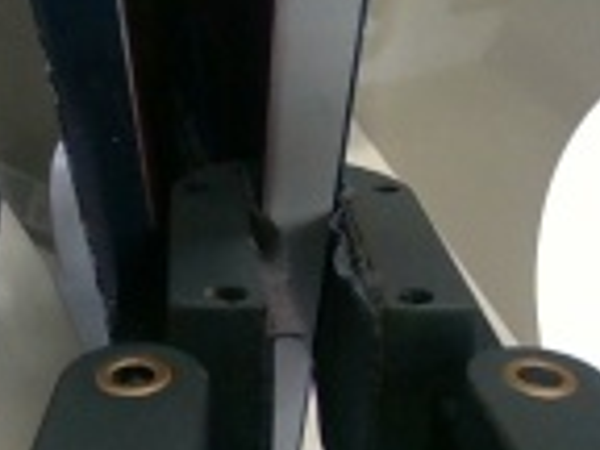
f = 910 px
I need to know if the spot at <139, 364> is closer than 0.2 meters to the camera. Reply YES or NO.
YES

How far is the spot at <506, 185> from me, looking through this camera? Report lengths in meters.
approximately 0.259 meters

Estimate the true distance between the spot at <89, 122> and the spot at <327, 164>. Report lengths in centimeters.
approximately 2.8 centimeters

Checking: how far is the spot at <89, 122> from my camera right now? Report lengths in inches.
approximately 4.0 inches

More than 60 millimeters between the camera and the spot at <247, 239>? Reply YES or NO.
YES

